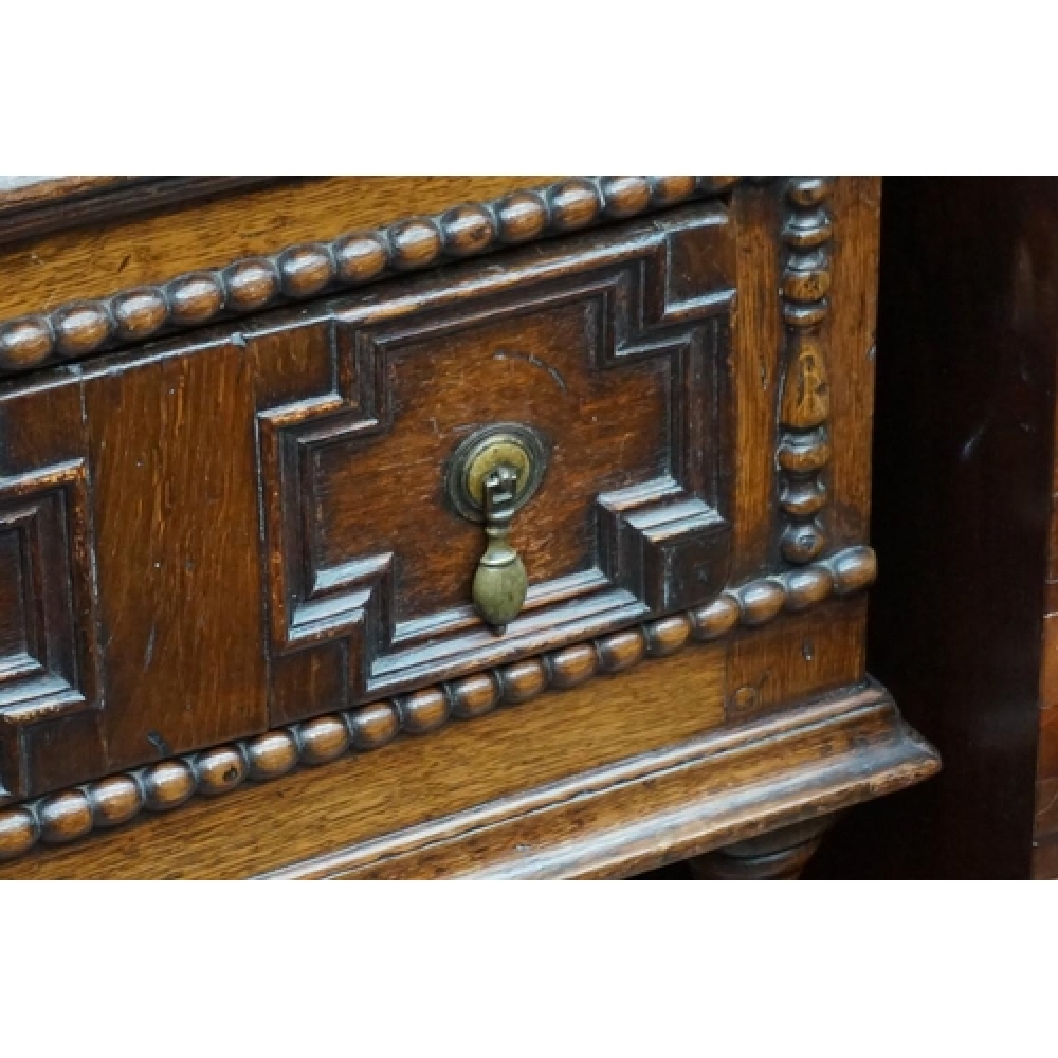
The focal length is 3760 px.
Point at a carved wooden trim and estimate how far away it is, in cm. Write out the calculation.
Location: (627, 519)
Edges: (271, 625), (733, 299)
Span in the image = √((733 - 271)² + (625 - 299)²) = 565 px
Physical span ≈ 22.3 cm
Distance = focal length · physical span / span in the image = 3760 · 22.3 / 565 = 148.4 cm
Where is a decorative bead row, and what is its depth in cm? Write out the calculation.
Location: (807, 369)
Edges: (803, 559), (807, 178)
Span in the image = √((807 - 803)² + (559 - 178)²) = 381 px
Physical span ≈ 15.6 cm
Distance = focal length · physical span / span in the image = 3760 · 15.6 / 381 = 154.0 cm
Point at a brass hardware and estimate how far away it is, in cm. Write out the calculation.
Location: (494, 504)
Edges: (498, 426), (498, 633)
Span in the image = 633 - 426 = 207 px
Physical span ≈ 8.2 cm
Distance = focal length · physical span / span in the image = 3760 · 8.2 / 207 = 148.9 cm
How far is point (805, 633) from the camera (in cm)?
161.2
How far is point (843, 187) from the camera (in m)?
1.505
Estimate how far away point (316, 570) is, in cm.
146.7
